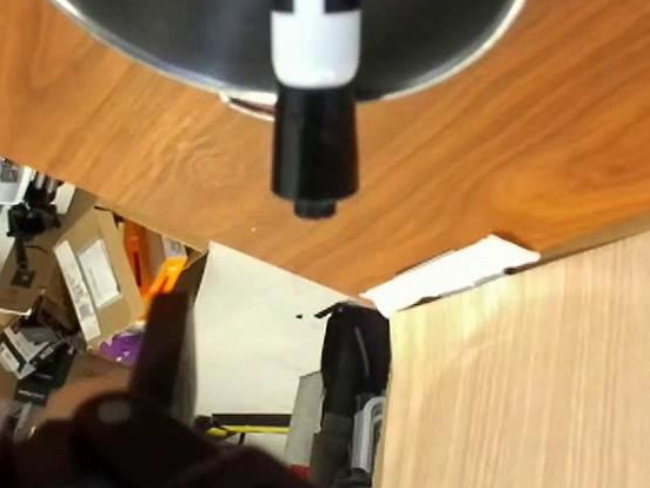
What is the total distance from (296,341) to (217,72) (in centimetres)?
267.8

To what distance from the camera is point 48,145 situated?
1.253 feet

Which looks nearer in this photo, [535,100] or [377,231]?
[535,100]

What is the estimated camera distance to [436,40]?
166 millimetres

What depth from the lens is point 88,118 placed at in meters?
0.353

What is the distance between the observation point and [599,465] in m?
0.318

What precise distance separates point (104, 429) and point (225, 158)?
10.18 inches

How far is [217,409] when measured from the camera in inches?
144.69

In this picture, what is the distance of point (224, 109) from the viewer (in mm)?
326

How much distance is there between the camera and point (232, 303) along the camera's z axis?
2652 mm

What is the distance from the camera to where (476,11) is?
15.4 cm

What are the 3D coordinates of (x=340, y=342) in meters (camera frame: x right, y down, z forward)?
(0.042, 0.274, 2.427)

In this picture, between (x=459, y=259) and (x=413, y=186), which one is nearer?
(x=413, y=186)

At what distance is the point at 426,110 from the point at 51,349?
2.262 m

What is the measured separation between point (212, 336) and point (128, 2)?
282.5 centimetres

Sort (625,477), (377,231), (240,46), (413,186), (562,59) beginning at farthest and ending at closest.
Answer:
(377,231) > (413,186) > (625,477) > (562,59) > (240,46)

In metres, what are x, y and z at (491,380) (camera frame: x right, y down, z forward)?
(0.074, 0.061, 0.391)

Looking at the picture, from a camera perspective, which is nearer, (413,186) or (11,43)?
(11,43)

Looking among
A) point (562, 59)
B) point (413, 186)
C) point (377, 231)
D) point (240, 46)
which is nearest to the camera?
point (240, 46)

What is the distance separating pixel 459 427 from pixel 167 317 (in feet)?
0.922

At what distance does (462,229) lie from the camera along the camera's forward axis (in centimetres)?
37.2

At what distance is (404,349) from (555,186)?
157 mm

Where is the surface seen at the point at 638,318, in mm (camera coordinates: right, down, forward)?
(115, 27, 326)
